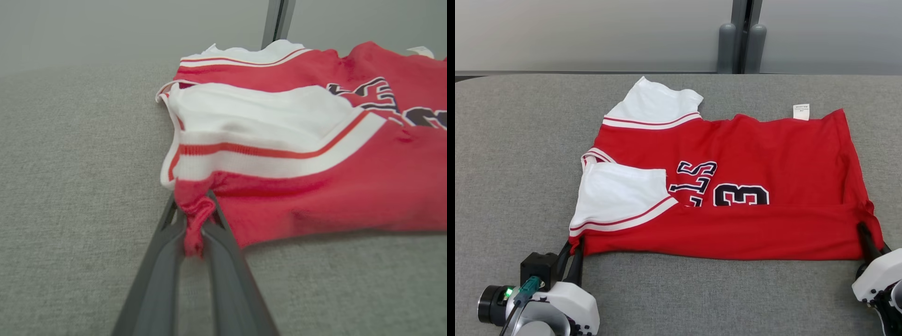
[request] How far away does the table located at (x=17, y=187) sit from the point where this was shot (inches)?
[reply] about 5.3 inches
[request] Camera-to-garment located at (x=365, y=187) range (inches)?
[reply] about 5.1 inches
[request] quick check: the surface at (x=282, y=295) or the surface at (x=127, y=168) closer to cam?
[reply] the surface at (x=282, y=295)
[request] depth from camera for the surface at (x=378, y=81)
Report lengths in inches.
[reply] about 8.5 inches
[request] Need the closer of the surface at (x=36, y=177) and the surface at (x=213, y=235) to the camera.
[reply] the surface at (x=213, y=235)
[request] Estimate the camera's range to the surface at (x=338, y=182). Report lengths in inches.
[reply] about 5.3 inches
